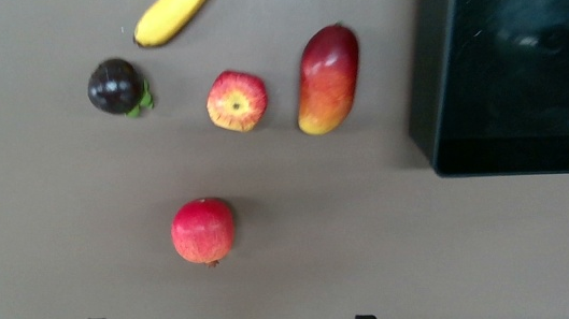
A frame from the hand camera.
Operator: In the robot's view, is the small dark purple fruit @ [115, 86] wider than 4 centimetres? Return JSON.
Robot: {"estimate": true}
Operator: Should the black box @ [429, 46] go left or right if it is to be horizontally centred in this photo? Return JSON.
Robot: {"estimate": "left"}
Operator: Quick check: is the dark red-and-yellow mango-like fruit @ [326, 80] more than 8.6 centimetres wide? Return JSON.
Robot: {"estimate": false}
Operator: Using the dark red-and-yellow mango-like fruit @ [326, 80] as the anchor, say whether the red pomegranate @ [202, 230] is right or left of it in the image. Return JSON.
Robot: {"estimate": "left"}
